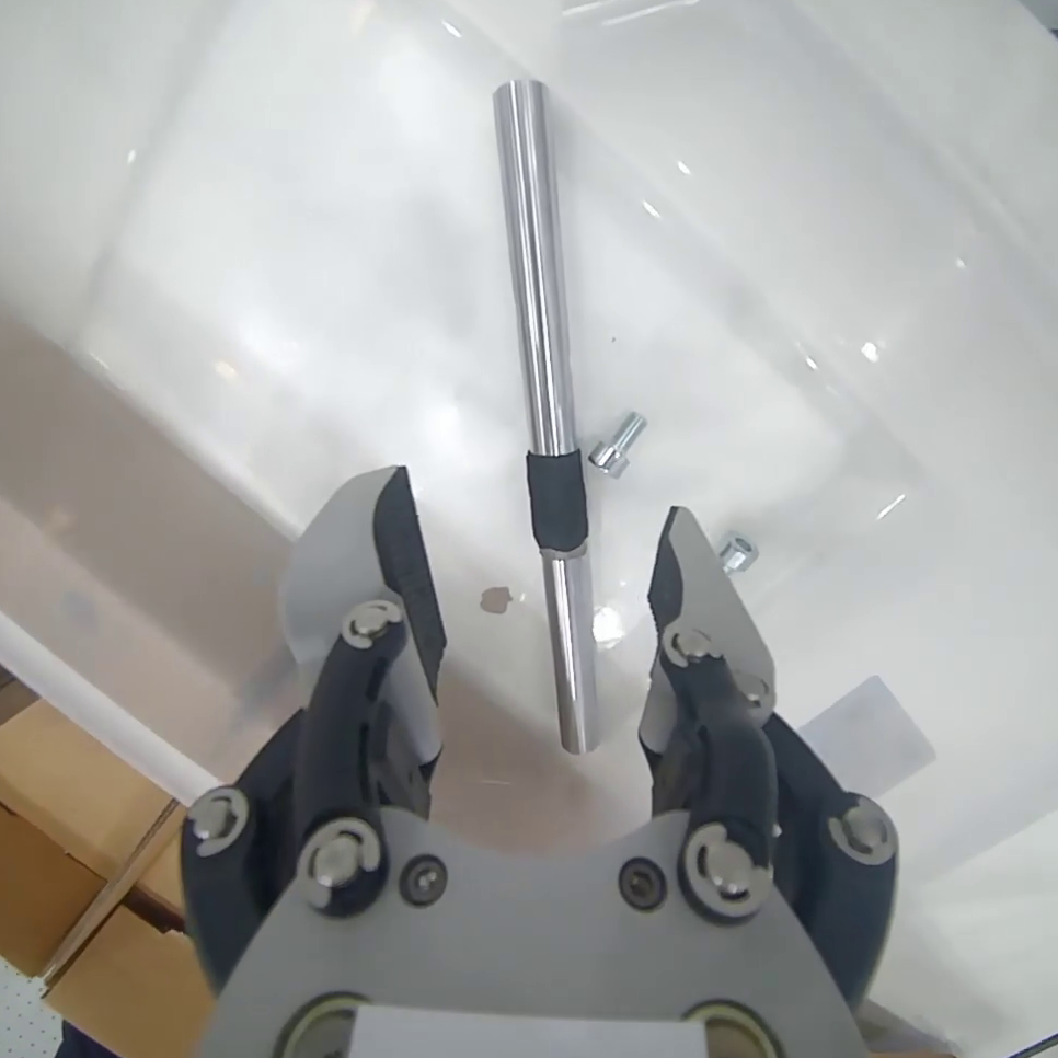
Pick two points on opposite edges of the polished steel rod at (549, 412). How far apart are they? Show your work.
True size ~ 23.0 cm
Edge pixels: (518, 79), (581, 752)
Size in the image = sqrt((581 - 518)**2 + (752 - 79)**2) = 676 px
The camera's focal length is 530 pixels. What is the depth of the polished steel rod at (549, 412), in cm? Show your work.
Distance from the camera = focal length * true size / size in the image = 530 * 23.0 / 676 = 18.0 cm
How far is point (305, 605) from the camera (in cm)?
10.0
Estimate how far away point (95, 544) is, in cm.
14.4
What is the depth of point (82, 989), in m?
0.274
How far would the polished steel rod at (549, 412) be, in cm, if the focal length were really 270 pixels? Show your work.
Distance from the camera = focal length * true size / size in the image = 270 * 23.0 / 676 = 9.2 cm
